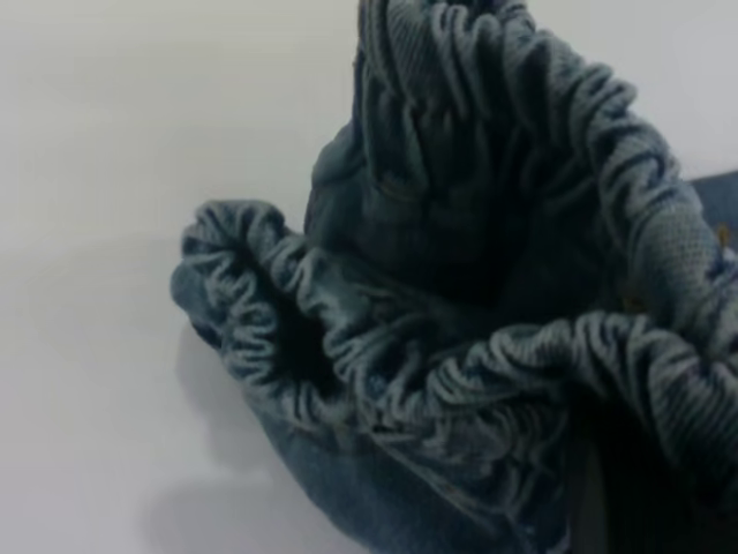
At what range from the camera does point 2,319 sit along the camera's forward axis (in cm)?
26.4

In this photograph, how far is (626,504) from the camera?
0.089 metres

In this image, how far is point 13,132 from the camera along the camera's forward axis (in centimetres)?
29.4

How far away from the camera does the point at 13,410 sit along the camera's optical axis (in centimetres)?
24.9

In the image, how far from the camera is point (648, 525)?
0.273ft

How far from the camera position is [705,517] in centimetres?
8.8

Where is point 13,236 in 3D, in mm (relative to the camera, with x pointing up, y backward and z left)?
(19, -278, 142)

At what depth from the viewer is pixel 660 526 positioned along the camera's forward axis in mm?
83

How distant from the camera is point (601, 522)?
0.279 ft

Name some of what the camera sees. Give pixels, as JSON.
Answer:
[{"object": "puckered waistband", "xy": [484, 345]}]
